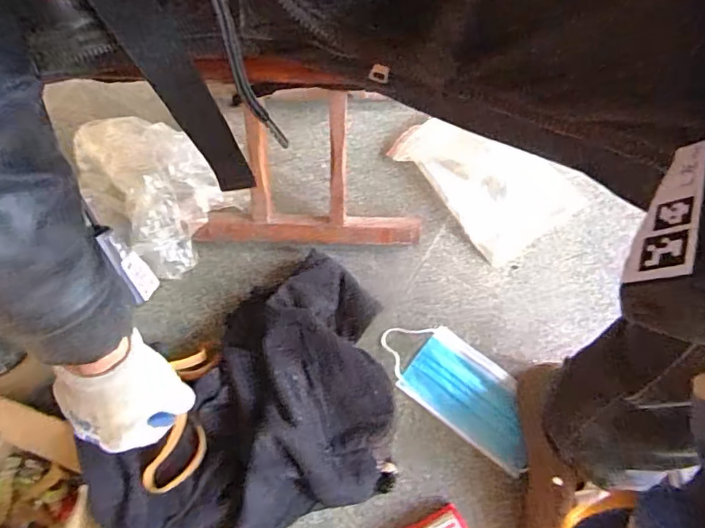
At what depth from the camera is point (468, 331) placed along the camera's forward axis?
25.07 inches

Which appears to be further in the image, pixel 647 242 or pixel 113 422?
pixel 113 422

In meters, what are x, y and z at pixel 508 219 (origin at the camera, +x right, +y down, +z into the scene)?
(0.206, -0.058, 0.689)

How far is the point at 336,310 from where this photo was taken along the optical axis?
0.628 metres

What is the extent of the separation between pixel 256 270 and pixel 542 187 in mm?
393

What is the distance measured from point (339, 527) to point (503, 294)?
328 millimetres

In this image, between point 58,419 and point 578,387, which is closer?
point 578,387

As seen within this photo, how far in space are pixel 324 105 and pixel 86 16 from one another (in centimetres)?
46.5

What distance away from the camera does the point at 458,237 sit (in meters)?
0.686

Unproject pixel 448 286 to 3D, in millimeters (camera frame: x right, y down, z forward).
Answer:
(121, 28, 662)

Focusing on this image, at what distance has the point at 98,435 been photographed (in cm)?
44.7

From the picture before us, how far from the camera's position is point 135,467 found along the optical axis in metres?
0.510

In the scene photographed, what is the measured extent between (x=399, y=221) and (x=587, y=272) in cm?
24.7

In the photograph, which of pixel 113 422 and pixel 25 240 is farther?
pixel 113 422

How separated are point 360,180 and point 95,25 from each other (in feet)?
1.422

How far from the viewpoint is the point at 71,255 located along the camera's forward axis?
362 mm

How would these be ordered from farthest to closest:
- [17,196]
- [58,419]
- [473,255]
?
1. [473,255]
2. [58,419]
3. [17,196]

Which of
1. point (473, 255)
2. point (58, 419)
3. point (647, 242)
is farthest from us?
point (473, 255)

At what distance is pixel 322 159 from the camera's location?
74.8 centimetres

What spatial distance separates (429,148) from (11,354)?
533 mm

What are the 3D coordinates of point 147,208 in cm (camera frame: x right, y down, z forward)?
(-23.5, -6.4, 64.9)

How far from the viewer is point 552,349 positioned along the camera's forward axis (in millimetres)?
621

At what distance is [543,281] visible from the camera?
2.160 ft
